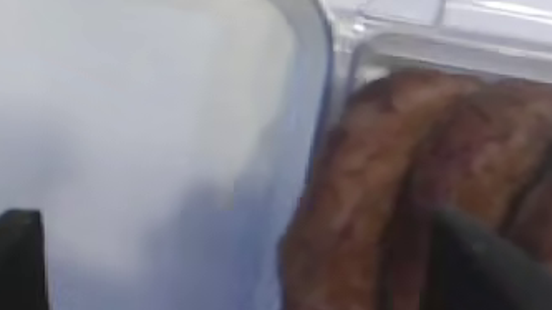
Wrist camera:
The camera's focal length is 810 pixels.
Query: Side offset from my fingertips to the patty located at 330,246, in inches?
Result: right: 0.9 inches
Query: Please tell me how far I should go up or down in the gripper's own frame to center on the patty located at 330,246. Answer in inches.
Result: down: 1.2 inches
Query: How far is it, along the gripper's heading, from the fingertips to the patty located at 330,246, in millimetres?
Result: 59 millimetres
